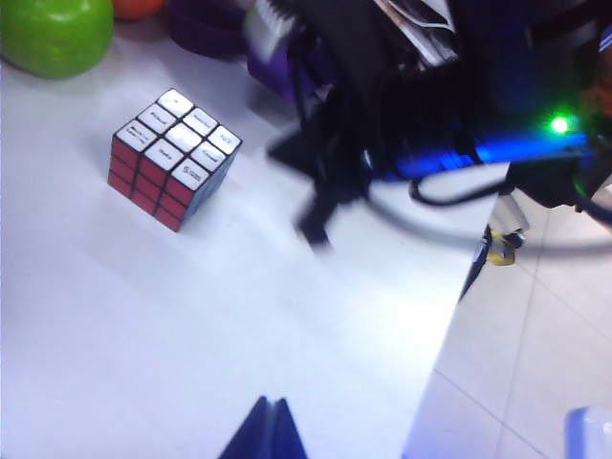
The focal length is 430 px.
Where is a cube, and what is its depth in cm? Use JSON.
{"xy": [173, 155], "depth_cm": 26.2}
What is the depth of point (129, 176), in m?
0.276
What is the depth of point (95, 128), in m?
0.307
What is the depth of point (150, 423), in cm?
24.6
